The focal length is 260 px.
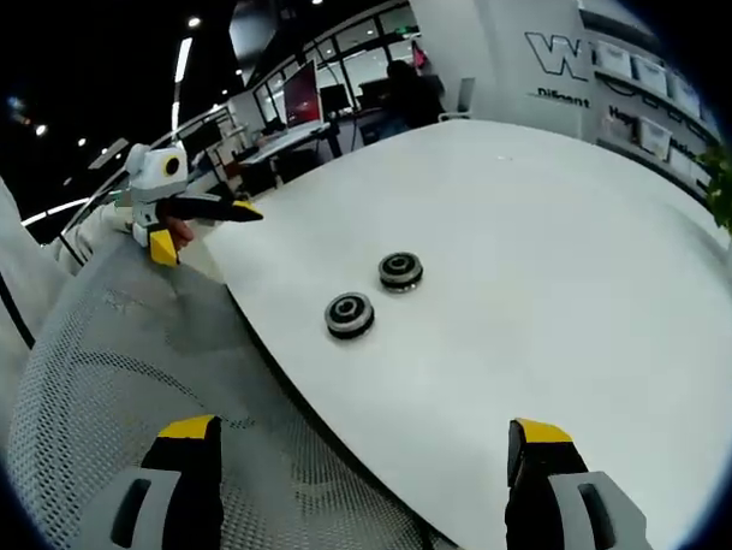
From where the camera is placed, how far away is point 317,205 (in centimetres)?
46.1

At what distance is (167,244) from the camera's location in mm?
192

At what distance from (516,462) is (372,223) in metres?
0.33

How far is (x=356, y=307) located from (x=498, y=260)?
0.517 ft

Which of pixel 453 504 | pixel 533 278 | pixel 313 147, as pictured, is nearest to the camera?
pixel 453 504

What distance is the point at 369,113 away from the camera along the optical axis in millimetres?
1922

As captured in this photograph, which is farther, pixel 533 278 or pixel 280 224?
pixel 280 224

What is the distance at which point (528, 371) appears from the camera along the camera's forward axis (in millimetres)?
150

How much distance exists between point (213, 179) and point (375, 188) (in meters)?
3.80

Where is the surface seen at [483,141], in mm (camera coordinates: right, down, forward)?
(341, -399, 616)

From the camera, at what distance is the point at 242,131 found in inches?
136.72

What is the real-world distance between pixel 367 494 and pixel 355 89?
14.769 ft

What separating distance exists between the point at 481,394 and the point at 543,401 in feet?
0.16

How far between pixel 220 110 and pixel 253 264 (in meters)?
5.91

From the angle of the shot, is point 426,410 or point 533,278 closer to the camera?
point 426,410

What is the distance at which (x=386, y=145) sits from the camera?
29.09 inches

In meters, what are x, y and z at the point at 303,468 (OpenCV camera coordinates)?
(-0.043, 0.131, 0.133)

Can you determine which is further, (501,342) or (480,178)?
(480,178)

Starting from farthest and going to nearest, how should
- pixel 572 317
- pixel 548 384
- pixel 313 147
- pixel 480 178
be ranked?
pixel 313 147
pixel 480 178
pixel 572 317
pixel 548 384

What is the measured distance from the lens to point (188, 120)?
3686 millimetres

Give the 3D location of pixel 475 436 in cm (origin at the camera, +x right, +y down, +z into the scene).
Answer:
(7.1, 10.2, 12.8)

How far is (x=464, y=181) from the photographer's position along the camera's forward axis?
40.9 cm

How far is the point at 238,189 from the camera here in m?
3.65
